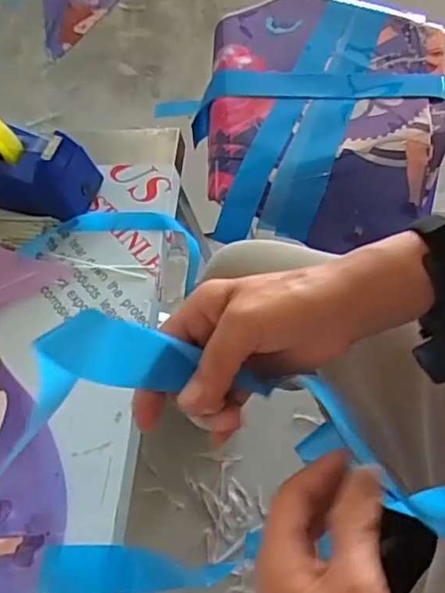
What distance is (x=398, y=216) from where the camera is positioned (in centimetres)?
74.8

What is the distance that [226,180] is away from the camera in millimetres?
743

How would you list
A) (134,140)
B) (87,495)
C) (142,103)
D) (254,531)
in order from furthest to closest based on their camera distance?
1. (142,103)
2. (254,531)
3. (134,140)
4. (87,495)

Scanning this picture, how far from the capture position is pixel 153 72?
1498mm

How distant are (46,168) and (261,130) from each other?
0.264 meters

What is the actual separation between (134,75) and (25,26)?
417mm

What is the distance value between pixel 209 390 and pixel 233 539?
0.712 meters

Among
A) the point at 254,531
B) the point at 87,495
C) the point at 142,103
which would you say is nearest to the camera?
the point at 87,495

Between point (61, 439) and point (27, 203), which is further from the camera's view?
point (27, 203)

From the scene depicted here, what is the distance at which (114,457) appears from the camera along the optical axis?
0.593 m

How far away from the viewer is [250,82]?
790 mm

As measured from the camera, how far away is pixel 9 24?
5.551 feet

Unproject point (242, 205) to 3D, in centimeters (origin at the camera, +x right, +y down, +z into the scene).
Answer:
(2.6, -11.1, 73.8)

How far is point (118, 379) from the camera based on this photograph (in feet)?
1.199

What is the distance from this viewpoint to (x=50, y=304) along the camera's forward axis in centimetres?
67.8

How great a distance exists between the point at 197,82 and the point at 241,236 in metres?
0.823

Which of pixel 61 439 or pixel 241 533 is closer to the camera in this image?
pixel 61 439

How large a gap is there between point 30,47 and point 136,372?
1.556 m

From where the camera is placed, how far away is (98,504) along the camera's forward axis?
0.579 meters

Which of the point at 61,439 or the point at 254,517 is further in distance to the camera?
the point at 254,517

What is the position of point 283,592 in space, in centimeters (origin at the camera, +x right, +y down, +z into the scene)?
(3.2, 14.7, 31.1)

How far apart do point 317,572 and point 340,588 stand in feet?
0.063

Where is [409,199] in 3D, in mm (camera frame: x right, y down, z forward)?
(233, -121, 733)
